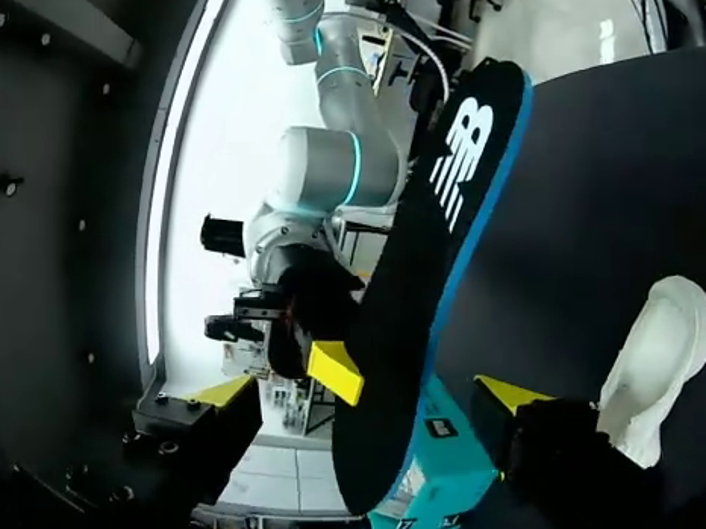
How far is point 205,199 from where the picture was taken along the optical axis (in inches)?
115.89

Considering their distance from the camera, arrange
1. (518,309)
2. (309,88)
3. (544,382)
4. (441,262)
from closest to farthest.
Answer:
(441,262) → (544,382) → (518,309) → (309,88)

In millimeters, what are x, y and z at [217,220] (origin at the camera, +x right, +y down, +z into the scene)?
(-1012, -322, 2221)

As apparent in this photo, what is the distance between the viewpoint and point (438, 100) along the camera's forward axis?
204.3 centimetres

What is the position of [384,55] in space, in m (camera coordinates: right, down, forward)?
(0.255, -1.853, 2.395)

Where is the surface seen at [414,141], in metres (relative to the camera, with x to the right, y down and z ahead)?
(0.614, -1.245, 3.039)

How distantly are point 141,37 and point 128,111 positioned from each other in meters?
0.803

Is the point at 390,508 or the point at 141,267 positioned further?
the point at 141,267

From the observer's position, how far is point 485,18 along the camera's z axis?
203.6 centimetres

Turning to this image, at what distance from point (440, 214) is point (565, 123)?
1.608ft

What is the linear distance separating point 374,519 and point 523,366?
47.7cm

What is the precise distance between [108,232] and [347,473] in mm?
3395

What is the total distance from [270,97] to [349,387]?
319.7cm

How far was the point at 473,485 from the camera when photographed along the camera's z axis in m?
0.427

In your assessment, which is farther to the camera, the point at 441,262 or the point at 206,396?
the point at 441,262

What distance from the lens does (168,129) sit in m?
2.401

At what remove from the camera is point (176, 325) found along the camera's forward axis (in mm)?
3238

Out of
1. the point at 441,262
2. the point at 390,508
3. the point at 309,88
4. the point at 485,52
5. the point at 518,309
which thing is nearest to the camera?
the point at 441,262

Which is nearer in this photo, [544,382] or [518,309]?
[544,382]

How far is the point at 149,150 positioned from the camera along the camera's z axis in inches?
94.35

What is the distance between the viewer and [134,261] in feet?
8.685

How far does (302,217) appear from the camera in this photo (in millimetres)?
382

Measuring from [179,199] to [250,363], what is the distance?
1.970 m
